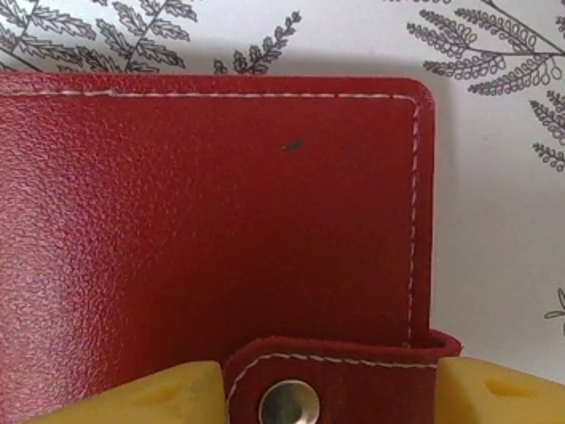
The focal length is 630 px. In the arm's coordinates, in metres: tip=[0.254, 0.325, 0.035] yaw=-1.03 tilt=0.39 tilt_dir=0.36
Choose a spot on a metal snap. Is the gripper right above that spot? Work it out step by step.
Metal snap: pixel (288, 410)
Where the gripper would land: (331, 388)
Offset right in the picture ~ -0.007 m
Offset up in the picture ~ -0.002 m
Picture right, in the arm's axes = (cos(yaw), sin(yaw)) = (cos(-1.03), sin(-1.03)) = (0.515, -0.857)
Picture up, in the arm's axes = (-sin(yaw), cos(yaw)) = (0.857, 0.515)
Move = offset right * picture right + offset up * picture up = -0.007 * (0.515, -0.857) + (-0.002) * (0.857, 0.515) = (-0.005, 0.005) m
Target = tip + move = (0.254, 0.325) + (-0.005, 0.005) = (0.249, 0.330) m
Distance to move = sqrt((-0.005)**2 + 0.005**2) = 0.007 m
Lined up (within 0.02 m)? 0.007 < 0.02, so yes
